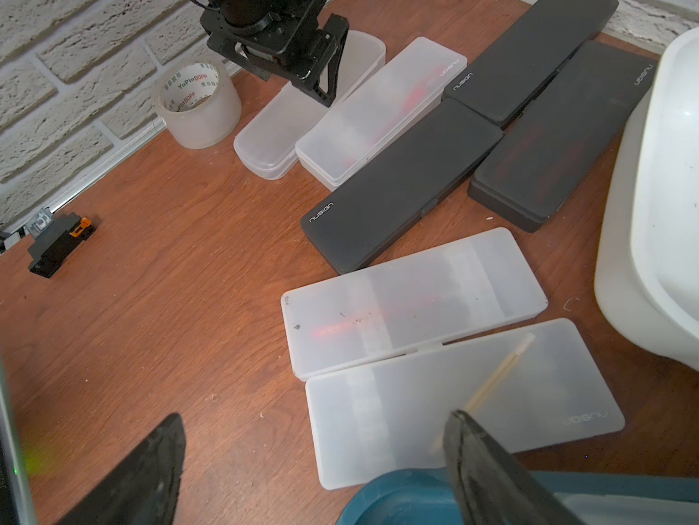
How much should the claw move across and up or down to aim at the tape roll @ (203, 124)? Answer in cm. Roughly is fine. left 14 centimeters; up 5 centimeters
How far past the fingertips, in the pointing direction, is the tape roll @ (203, 124)? Answer in cm. Roughly is fine. approximately 33 centimeters
